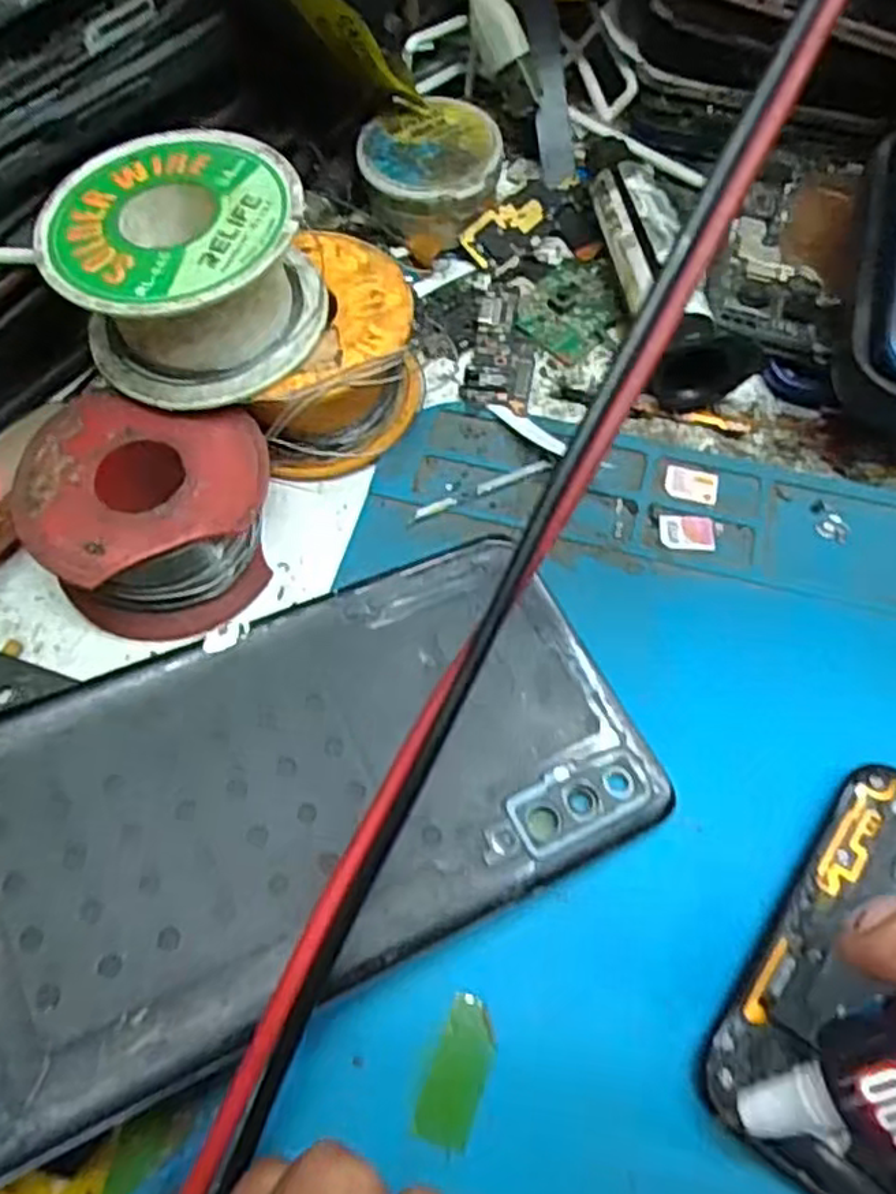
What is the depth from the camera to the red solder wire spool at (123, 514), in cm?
19.0
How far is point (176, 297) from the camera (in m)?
0.170
